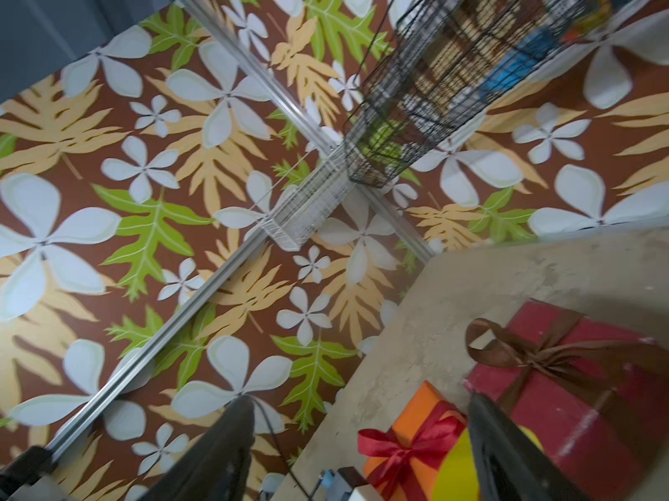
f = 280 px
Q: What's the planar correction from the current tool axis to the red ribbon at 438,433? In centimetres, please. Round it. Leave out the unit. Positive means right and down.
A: 8, 21
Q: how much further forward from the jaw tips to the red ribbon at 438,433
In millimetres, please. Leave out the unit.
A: 122
